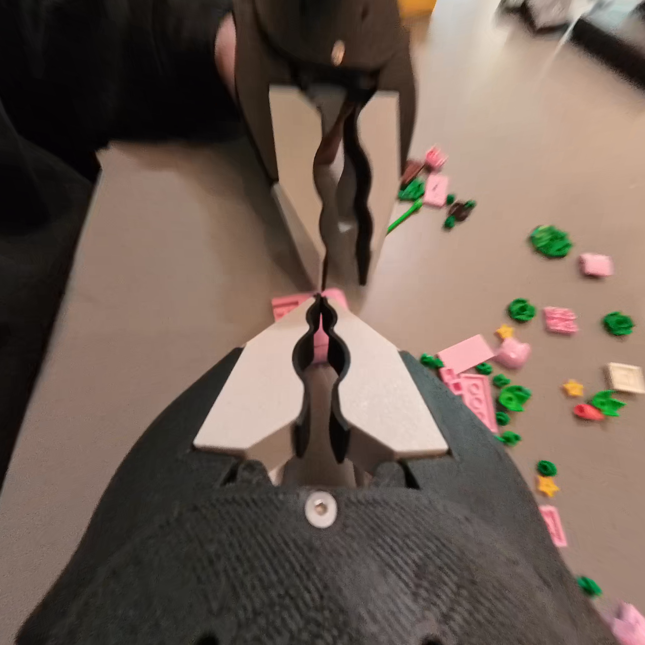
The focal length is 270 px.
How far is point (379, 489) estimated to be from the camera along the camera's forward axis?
0.05m

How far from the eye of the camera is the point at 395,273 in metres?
0.19

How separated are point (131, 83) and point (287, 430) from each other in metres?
0.29

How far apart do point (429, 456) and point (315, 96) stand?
175 millimetres

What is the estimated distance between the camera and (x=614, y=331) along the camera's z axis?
0.18 m

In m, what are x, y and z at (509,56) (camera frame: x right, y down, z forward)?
(0.213, -0.303, 0.308)

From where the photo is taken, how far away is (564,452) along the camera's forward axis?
150 millimetres

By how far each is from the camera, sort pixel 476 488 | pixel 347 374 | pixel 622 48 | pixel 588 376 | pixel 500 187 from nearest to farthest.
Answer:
pixel 476 488 → pixel 347 374 → pixel 588 376 → pixel 500 187 → pixel 622 48

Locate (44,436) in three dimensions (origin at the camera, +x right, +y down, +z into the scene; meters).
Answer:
(-0.152, 0.063, 0.148)

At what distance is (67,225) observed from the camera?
0.653 ft

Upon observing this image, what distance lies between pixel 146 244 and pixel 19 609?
0.661 ft

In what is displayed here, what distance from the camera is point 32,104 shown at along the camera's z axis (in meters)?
0.23

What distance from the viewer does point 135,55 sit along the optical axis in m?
0.20

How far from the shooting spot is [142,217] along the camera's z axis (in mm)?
208

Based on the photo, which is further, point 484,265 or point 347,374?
point 484,265

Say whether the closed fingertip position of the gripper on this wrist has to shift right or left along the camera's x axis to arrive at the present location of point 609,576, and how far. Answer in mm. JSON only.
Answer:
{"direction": "right", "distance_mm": 137}

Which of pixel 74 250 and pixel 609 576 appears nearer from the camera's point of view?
pixel 609 576

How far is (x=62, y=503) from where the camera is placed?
0.448ft

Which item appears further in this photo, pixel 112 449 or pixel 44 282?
pixel 44 282

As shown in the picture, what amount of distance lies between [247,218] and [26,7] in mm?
216

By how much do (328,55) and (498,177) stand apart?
183 millimetres

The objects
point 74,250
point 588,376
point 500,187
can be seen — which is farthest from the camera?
point 500,187

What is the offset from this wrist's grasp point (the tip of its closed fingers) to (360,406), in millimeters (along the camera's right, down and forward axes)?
(10, 38, -78)

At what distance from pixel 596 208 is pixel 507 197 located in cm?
7.1

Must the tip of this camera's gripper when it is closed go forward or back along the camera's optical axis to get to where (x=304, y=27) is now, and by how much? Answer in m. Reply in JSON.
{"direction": "back", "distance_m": 0.031}

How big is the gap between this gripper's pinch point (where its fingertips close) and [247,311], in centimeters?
5.7

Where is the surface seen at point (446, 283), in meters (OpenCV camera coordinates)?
(0.087, -0.027, 0.191)
